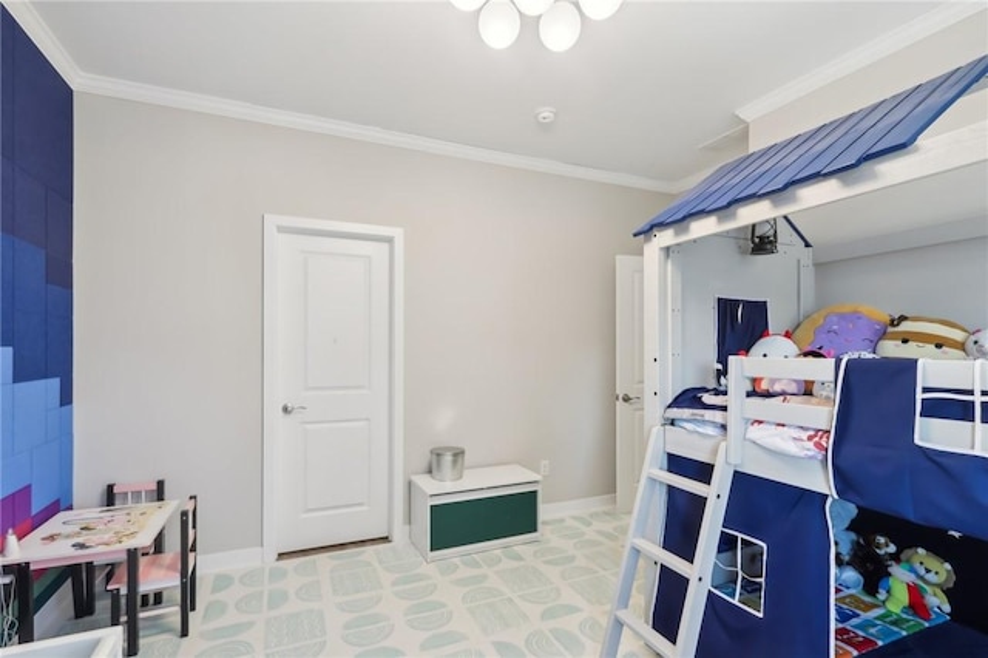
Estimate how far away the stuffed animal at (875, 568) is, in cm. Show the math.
Endpoints: (885, 535), (861, 590)
Physical size ≈ 28.0 cm
Apparent size = √((885 - 861)² + (590 - 535)²) = 60 px
Focal length ≈ 490 px
Distance = focal length × physical size / apparent size = 490 × 28.0 / 60 = 228.7 cm
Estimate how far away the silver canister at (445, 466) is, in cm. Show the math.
Endpoints: (429, 463), (465, 463)
Physical size ≈ 22.2 cm
Apparent size = 465 - 429 = 36 px
Distance = focal length × physical size / apparent size = 490 × 22.2 / 36 = 302.2 cm
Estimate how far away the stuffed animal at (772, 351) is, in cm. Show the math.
Endpoints: (776, 334), (776, 395)
Physical size ≈ 26.6 cm
Apparent size = 395 - 334 = 61 px
Distance = focal length × physical size / apparent size = 490 × 26.6 / 61 = 213.7 cm
